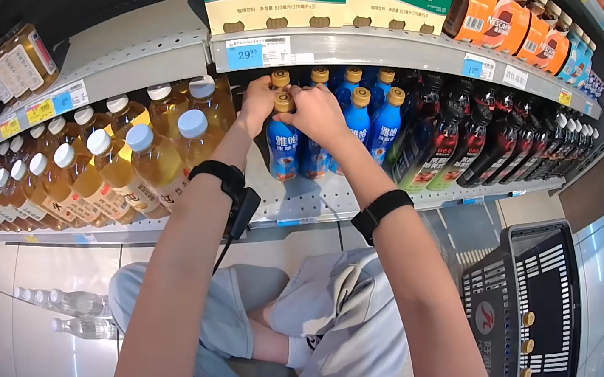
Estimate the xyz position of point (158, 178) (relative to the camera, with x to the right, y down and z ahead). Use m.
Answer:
(-0.233, -0.018, 0.382)

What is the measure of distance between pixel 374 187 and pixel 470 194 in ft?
1.590

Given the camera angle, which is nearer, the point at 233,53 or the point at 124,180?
the point at 233,53

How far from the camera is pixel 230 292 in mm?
458

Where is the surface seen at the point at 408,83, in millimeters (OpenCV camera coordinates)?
(228, -221, 487)

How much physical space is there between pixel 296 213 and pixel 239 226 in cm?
22.9

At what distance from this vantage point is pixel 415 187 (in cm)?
53.8

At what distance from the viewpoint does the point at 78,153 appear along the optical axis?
33.8 centimetres

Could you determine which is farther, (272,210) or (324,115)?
(272,210)

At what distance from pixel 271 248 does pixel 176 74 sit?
1.447ft

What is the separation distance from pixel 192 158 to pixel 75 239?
49.5 centimetres

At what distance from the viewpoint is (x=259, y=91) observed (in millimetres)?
372

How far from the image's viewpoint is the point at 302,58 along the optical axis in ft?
1.012

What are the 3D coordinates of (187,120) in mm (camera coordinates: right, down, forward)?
(-152, -93, 319)

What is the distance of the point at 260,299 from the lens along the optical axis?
0.565m

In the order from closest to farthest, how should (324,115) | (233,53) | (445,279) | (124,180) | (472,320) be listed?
(445,279) < (233,53) < (324,115) < (124,180) < (472,320)

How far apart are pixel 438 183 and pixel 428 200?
0.054 meters

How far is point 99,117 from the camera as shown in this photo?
366mm

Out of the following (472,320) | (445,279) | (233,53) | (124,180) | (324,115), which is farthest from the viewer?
(472,320)

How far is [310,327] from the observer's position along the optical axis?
434mm

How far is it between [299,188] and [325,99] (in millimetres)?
249

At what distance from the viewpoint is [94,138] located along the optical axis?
0.305 m
